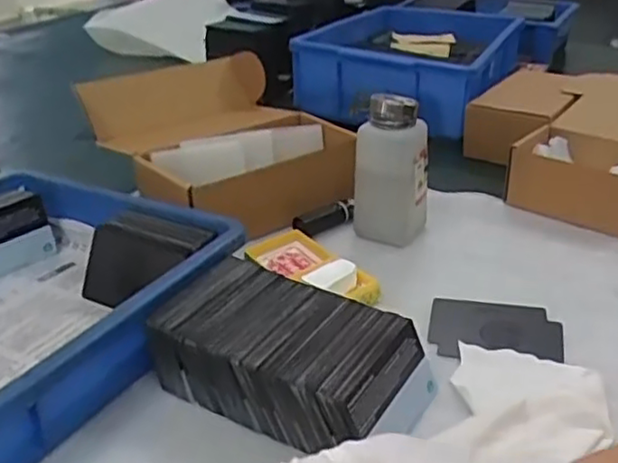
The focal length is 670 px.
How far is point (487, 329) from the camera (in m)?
0.485
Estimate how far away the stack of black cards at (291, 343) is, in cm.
41.5
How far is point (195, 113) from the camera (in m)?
0.598
